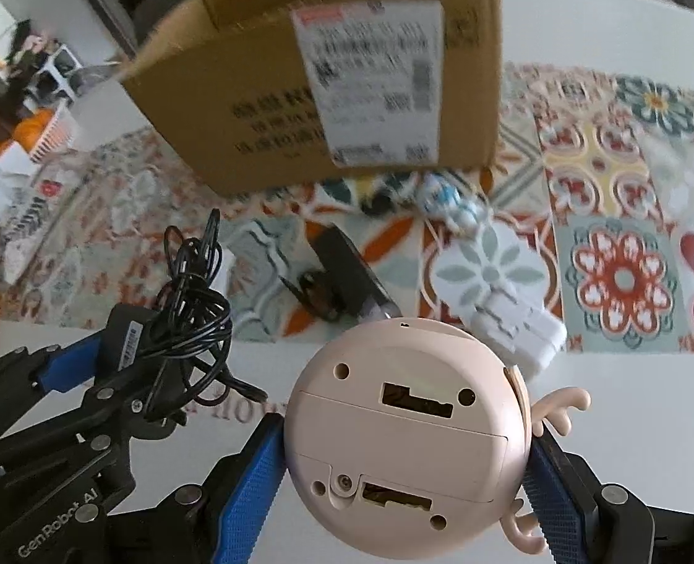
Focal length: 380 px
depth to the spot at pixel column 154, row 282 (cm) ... 31.5
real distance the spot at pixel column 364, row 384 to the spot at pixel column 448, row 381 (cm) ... 2.2
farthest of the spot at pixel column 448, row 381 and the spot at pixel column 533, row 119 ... spot at pixel column 533, row 119
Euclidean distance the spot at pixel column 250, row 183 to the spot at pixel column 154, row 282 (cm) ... 12.3
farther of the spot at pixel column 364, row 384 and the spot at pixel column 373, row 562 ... spot at pixel column 373, row 562
